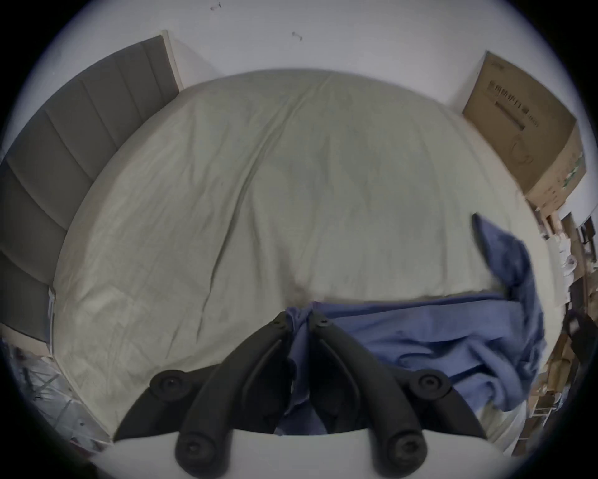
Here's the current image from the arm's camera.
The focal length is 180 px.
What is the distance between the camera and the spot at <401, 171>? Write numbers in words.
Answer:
Two hundred twenty-three millimetres.
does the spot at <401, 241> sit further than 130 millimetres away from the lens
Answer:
Yes.
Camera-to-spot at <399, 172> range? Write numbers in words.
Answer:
Two hundred twenty-one millimetres.
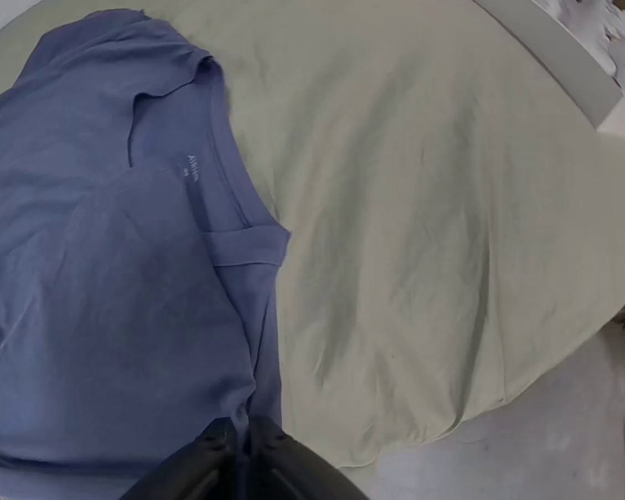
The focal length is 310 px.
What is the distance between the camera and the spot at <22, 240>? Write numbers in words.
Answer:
One hundred fifty-two millimetres.
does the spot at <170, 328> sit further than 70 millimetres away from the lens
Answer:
Yes.
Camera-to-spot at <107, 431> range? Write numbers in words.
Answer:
One hundred twenty-one millimetres.
